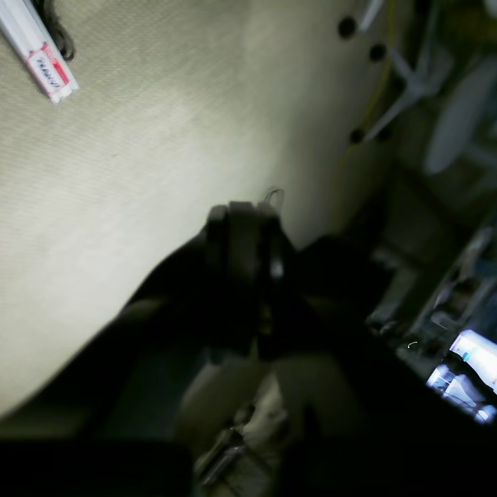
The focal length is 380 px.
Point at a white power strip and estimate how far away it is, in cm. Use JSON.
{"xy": [32, 51], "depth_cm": 68.3}
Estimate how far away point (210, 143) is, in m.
1.151
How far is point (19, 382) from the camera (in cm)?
108.8
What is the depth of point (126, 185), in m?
1.010
